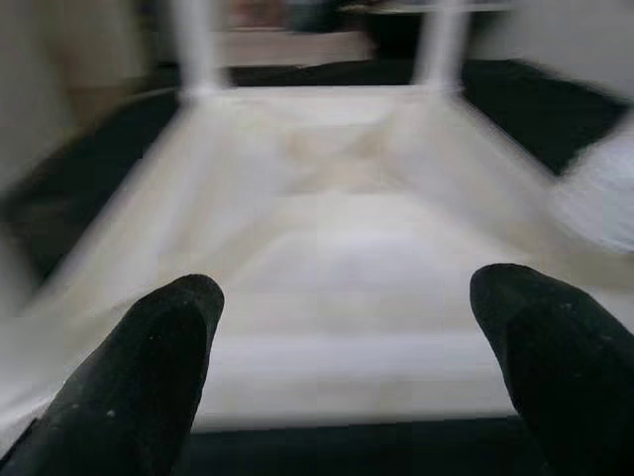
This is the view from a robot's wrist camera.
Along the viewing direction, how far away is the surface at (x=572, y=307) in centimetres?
The distance from the camera to the surface at (x=572, y=307) is 7.3cm.
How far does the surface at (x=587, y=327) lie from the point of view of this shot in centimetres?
Seen from the camera, the surface at (x=587, y=327) lies at a depth of 6.8cm.
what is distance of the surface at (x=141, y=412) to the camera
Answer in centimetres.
The surface at (x=141, y=412) lies at roughly 6.1cm from the camera.
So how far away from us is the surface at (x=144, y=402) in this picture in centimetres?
The surface at (x=144, y=402) is at a depth of 6.2cm.
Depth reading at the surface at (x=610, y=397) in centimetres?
The surface at (x=610, y=397) is at a depth of 6.1cm.
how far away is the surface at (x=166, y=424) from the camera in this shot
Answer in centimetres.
From the viewpoint of this photo, the surface at (x=166, y=424) is 6.7cm away.
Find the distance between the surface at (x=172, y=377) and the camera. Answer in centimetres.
The camera's distance to the surface at (x=172, y=377) comes out to 7.1cm.
